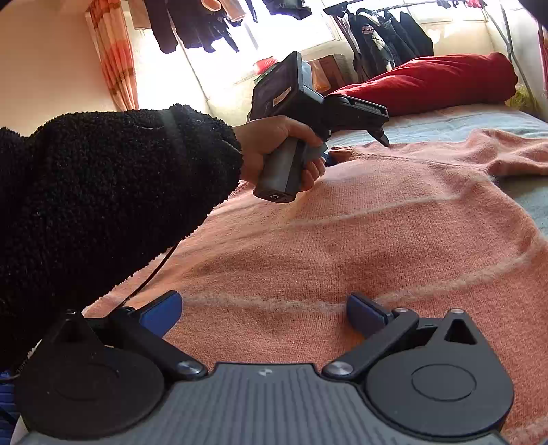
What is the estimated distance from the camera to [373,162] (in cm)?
29.8

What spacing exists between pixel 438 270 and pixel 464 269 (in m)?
0.017

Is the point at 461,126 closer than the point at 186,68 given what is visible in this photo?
Yes

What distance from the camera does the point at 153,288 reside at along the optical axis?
0.832ft

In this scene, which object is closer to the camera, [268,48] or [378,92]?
[378,92]

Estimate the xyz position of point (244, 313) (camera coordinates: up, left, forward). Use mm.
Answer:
(-52, 15, 165)

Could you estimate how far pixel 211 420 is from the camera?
1.60 inches

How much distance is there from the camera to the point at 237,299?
0.179m

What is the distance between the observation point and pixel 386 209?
0.192 meters

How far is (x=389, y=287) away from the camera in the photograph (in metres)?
0.133

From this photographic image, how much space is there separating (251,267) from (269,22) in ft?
8.726

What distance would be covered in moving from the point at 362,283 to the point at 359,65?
1.979 meters

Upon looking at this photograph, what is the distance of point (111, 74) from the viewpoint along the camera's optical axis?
140.5 cm

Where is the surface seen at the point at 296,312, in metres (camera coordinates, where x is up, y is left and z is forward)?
(-0.046, -0.018, 0.149)

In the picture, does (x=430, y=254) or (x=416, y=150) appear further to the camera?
(x=416, y=150)

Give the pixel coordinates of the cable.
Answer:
(153, 273)

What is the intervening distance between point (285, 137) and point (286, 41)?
8.017 ft

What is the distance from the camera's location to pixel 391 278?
0.138 m
